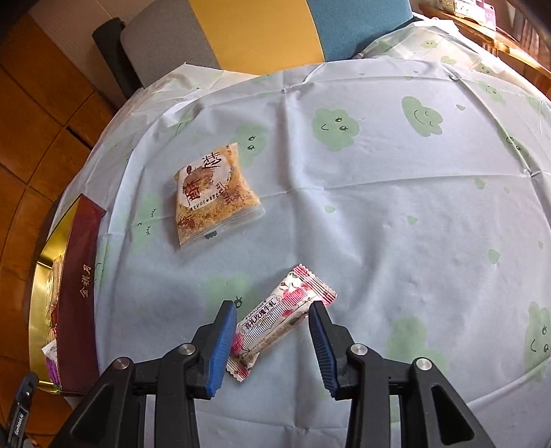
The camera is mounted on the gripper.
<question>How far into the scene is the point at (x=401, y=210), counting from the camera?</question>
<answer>144 millimeters.</answer>
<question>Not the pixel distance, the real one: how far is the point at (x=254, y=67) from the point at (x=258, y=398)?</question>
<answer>904 millimeters.</answer>
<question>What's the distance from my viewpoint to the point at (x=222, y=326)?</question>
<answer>88 millimeters.</answer>
